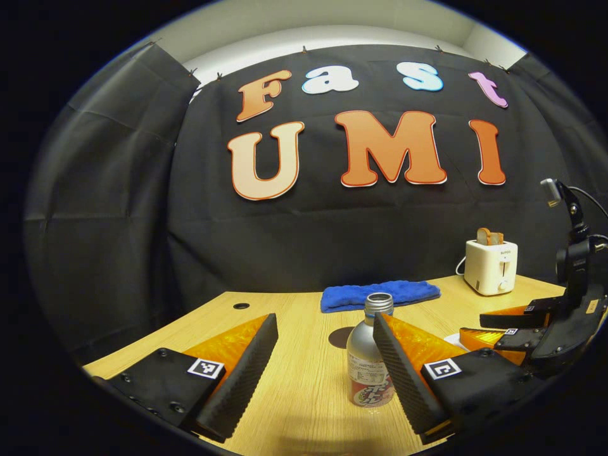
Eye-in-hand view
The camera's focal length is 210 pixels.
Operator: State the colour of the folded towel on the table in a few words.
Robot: Bright blue
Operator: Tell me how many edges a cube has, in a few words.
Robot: Twelve edges
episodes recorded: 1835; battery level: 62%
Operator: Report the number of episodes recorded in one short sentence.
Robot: 1835 episodes have been recorded.
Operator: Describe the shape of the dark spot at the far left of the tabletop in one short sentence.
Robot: It looks round, appearing as a flattened oval from this angle.
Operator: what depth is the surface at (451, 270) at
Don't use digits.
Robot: Fifty-six centimetres
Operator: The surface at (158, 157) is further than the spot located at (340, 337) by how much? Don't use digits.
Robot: Thirty-one centimetres
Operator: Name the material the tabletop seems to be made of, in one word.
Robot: Wood
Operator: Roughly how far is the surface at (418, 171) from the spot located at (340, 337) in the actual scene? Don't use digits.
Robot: Sixty centimetres
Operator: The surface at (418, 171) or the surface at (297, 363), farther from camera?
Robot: The surface at (418, 171)
